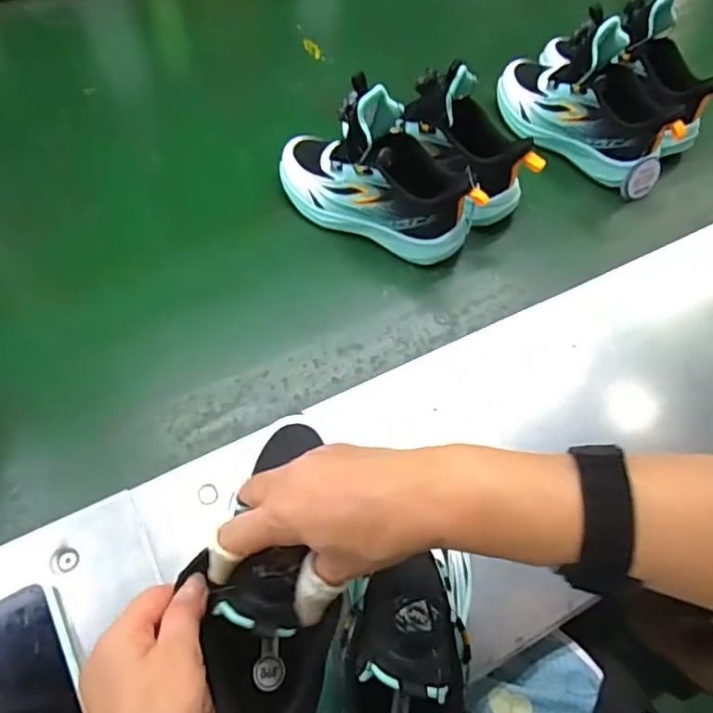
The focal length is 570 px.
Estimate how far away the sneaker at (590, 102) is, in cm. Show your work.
Edge pixels: (531, 60), (631, 200)
True span across the view ≈ 19.1 cm
Apparent span = √((631 − 531)² + (200 − 60)²) = 172 px
Distance from the camera = focal length × true span / apparent span = 570 × 19.1 / 172 = 63.3 cm
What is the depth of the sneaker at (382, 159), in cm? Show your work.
Edge pixels: (299, 135), (434, 264)
True span across the view ≈ 18.5 cm
Apparent span = √((434 − 299)² + (264 − 135)²) = 187 px
Distance from the camera = focal length × true span / apparent span = 570 × 18.5 / 187 = 56.4 cm
